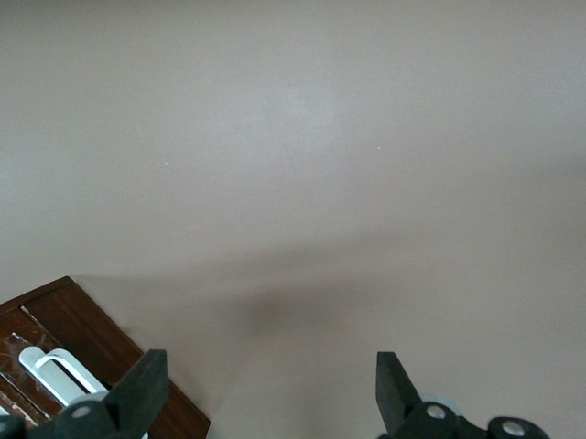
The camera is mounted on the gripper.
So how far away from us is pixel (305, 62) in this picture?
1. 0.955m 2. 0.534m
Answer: 2
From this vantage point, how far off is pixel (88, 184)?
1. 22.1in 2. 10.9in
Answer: 1
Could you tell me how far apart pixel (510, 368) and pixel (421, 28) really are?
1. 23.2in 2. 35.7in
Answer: 1
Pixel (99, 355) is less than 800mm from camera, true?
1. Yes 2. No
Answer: 1
